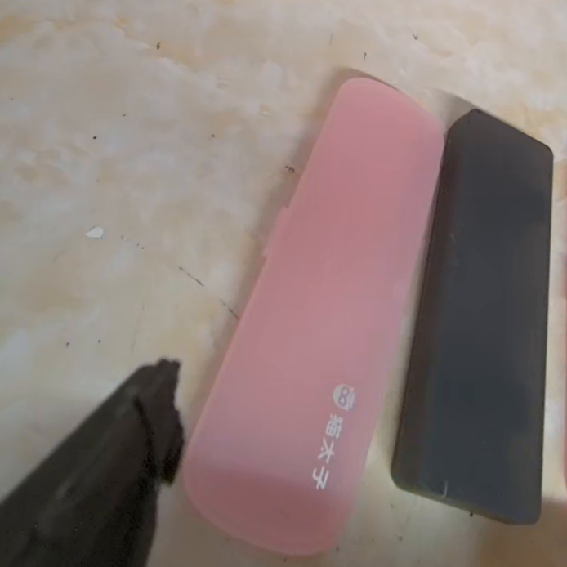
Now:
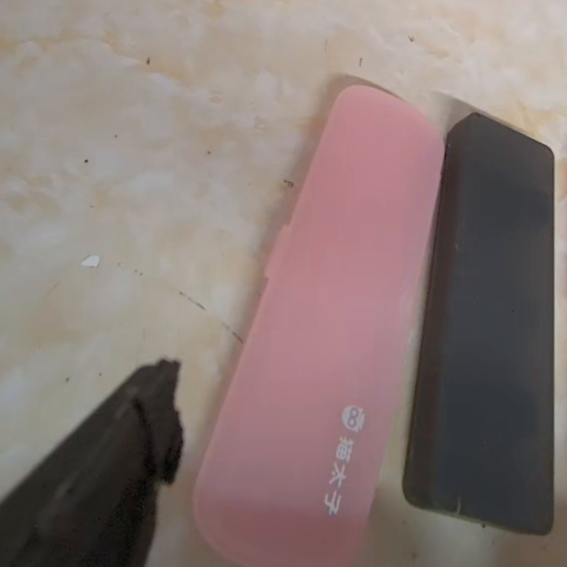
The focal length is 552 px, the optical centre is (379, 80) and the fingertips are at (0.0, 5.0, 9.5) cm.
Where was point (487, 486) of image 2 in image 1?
[475, 476]
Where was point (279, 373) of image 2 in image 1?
[272, 350]
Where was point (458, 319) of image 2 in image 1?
[452, 308]
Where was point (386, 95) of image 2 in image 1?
[388, 89]
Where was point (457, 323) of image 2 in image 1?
[450, 311]
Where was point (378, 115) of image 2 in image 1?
[380, 108]
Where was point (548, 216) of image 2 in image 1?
[546, 215]
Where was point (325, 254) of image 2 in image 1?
[322, 238]
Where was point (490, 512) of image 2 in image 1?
[478, 501]
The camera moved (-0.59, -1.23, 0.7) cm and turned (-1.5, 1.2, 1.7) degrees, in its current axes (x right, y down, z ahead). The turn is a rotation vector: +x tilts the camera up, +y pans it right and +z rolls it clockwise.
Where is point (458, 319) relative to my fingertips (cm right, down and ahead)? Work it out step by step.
Same point in image 1: (452, 308)
Lens distortion: small
Corrected for the turn = (452, 308) rotated by (1.5, -1.2, -1.7) degrees = (446, 289)
Shift in y = 289 - 319 = -30 px
Pixels from centre = 289 - 80 = 209 px
Depth = (focal length × move down - pixels from centre × move ahead) / shift = (552 × (-1.23) - 209 × 0.7) / (-30) = (-678.96 - 146.3) / (-30) = -825.26 / (-30) = 27.5 cm
Right of the camera ≈ 3.9 cm
Down from the camera ≈ 11.2 cm
From the fingertips = (right, down, depth) - fingertips = (3.9, 11.2, 27.5) - (0.0, 5.0, 9.5) = (3.9, 6.2, 18.0) cm
Between the fingers? no
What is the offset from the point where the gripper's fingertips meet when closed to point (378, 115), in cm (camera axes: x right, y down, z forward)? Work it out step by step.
Same point in image 1: (380, 108)
Lens distortion: small
Corrected for the turn = (380, 108) rotated by (1.5, -1.2, -1.7) degrees = (369, 94)
Shift in y = 94 - 115 = -21 px
Pixels from centre = 94 - 80 = 14 px
Depth = (focal length × move down - pixels from centre × move ahead) / shift = (552 × (-1.23) - 14 × 0.7) / (-21) = (-678.96 - 9.8) / (-21) = -688.76 / (-21) = 32.8 cm
Right of the camera = (x - centre x) × depth / focal length = (378 - 379) × 32.8 / 552 = -0.1 cm
Down from the camera = (y - centre y) × depth / focal length = (115 - 80) × 32.8 / 552 = 2.1 cm
From the fingertips = (right, down, depth) - fingertips = (-0.1, 2.1, 32.8) - (0.0, 5.0, 9.5) = (-0.1, -2.9, 23.3) cm
Between the fingers? no
